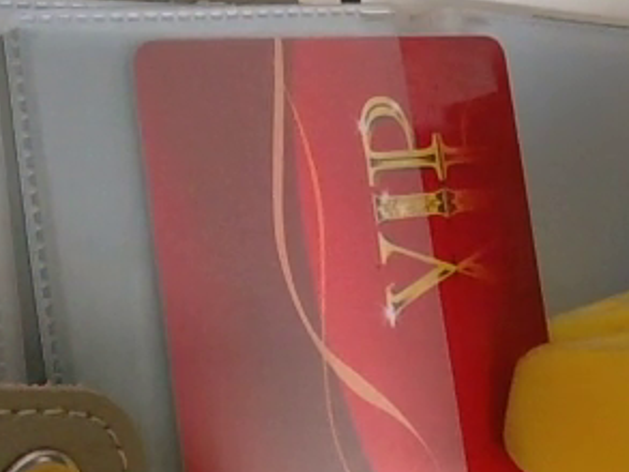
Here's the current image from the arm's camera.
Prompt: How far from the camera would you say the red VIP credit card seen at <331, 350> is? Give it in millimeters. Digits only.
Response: 105

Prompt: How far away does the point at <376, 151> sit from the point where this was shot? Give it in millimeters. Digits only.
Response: 111

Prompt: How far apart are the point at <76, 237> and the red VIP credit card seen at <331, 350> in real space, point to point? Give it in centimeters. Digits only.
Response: 3.4

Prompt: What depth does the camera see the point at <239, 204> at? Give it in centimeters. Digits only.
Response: 10.2

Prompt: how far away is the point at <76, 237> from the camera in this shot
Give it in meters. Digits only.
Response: 0.093

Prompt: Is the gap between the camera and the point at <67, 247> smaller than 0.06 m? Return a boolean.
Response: false

